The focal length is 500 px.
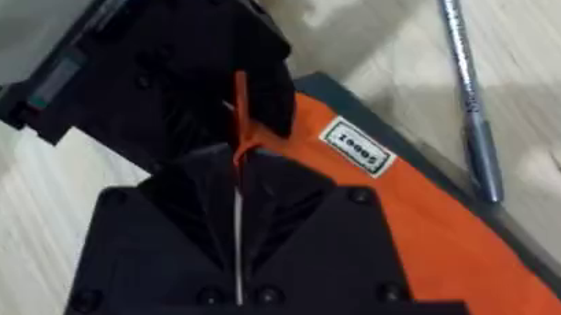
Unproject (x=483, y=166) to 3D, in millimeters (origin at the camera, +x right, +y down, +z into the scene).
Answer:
(110, 4, 287)

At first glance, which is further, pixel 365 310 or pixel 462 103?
pixel 462 103

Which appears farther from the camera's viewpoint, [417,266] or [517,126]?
[517,126]

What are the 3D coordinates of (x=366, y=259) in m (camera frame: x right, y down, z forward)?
(0.021, 0.025, 0.131)

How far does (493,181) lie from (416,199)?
0.059m

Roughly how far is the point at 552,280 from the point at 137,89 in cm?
24.1

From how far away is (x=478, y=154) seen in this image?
288mm

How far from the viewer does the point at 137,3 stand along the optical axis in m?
0.166

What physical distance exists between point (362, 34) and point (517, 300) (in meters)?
0.162

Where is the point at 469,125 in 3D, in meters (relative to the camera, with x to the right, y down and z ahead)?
(0.104, -0.018, 0.290)

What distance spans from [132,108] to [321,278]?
0.378 ft

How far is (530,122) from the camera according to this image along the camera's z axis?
288 mm

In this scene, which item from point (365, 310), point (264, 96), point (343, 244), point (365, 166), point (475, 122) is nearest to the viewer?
point (365, 310)

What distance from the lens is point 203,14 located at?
0.608 ft

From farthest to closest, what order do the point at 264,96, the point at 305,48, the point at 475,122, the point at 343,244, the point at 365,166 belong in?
1. the point at 305,48
2. the point at 475,122
3. the point at 365,166
4. the point at 264,96
5. the point at 343,244

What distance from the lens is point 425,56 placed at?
29.6cm

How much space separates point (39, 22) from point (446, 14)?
8.77 inches

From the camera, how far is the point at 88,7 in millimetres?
158

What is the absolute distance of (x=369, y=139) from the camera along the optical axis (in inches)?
10.59

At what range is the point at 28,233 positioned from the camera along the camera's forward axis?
379 mm

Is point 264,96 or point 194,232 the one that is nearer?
point 194,232

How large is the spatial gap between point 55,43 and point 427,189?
186 mm

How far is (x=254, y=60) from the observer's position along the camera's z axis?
0.204 metres
